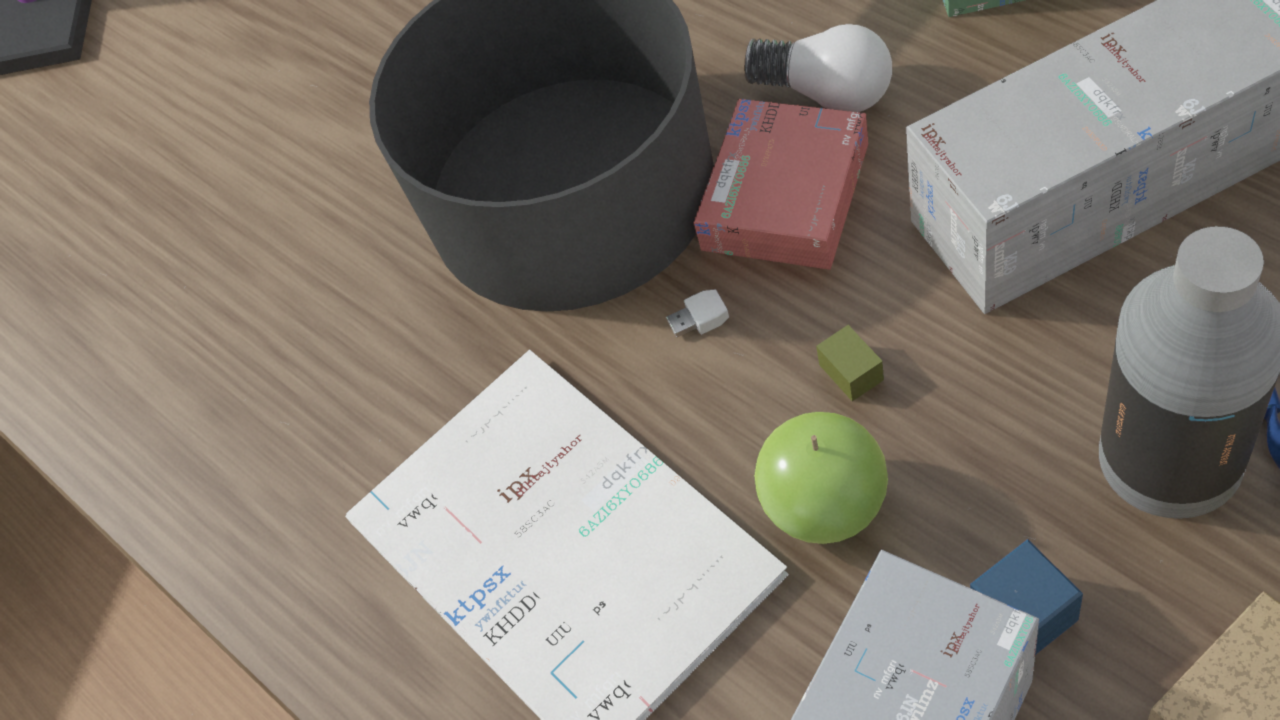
1. Distance from camera to the bulb located at (x=825, y=66) minus distance to point (x=1089, y=162): what is it?
about 0.109 m
2. What's the camera depth reading for the bottle located at (x=1191, y=377)?
about 0.562 m
3. Camera-to-pot located at (x=544, y=134) range?
about 0.843 m
4. The bottle located at (x=1191, y=377) to the pot located at (x=544, y=134), how far?
about 0.412 m
5. Tell me which of the box located at (x=782, y=183) and point (x=61, y=507) is more distant from the lens.
point (x=61, y=507)
